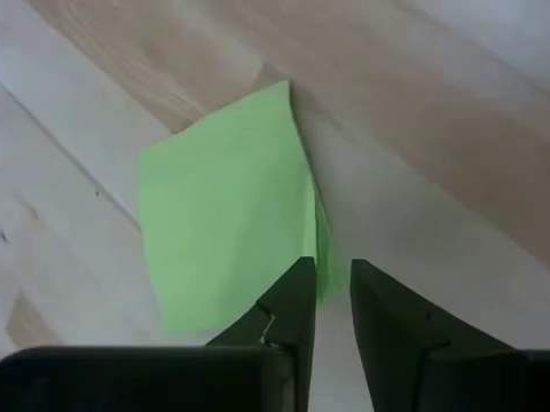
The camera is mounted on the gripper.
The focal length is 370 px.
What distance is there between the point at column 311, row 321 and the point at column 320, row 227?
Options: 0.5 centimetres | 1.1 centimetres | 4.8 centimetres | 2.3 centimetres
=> 4.8 centimetres
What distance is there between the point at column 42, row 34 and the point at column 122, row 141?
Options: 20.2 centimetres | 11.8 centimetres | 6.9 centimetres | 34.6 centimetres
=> 6.9 centimetres
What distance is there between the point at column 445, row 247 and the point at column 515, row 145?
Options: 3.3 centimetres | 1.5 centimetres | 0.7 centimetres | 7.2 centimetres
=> 3.3 centimetres
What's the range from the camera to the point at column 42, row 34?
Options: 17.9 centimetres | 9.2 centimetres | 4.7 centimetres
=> 17.9 centimetres
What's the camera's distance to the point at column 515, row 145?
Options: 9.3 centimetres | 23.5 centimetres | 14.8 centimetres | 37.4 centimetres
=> 9.3 centimetres
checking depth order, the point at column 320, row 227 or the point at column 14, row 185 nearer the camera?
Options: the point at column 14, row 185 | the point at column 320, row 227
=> the point at column 320, row 227
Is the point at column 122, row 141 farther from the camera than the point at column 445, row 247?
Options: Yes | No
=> Yes
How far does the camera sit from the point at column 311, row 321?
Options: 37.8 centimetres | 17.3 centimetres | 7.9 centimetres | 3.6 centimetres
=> 7.9 centimetres
